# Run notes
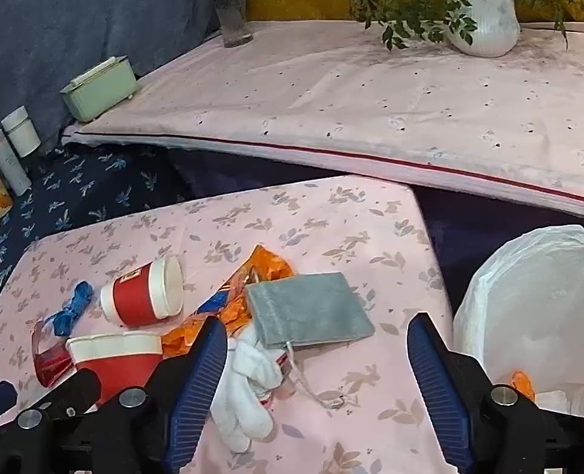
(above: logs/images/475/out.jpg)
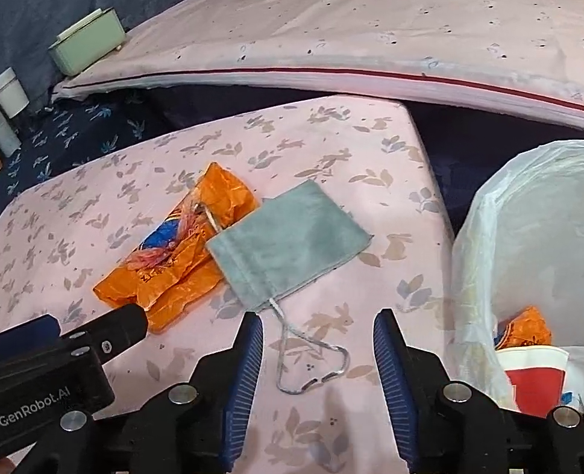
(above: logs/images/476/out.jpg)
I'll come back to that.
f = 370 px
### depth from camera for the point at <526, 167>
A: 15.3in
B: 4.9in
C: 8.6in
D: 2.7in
C: 8.6in

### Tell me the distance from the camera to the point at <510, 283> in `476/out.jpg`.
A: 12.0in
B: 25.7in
A: 12.0in

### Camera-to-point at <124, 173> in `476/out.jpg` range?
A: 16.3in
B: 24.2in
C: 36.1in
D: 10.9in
A: 16.3in

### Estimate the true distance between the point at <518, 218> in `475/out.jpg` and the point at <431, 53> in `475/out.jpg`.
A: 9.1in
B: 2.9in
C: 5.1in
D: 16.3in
D: 16.3in

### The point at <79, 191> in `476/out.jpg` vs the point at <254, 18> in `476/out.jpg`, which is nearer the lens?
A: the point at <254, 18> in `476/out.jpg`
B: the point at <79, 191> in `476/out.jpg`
B: the point at <79, 191> in `476/out.jpg`

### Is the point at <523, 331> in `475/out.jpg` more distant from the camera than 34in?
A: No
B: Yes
A: No

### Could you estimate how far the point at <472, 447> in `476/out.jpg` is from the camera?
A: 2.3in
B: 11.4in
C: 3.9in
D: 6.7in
A: 2.3in

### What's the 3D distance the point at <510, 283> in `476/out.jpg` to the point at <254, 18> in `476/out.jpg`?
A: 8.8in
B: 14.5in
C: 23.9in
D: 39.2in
C: 23.9in

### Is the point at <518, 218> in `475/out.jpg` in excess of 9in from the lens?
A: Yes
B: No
A: Yes

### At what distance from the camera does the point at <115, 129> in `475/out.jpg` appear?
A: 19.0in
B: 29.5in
B: 29.5in

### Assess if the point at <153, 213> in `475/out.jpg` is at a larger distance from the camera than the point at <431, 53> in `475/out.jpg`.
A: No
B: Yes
A: No

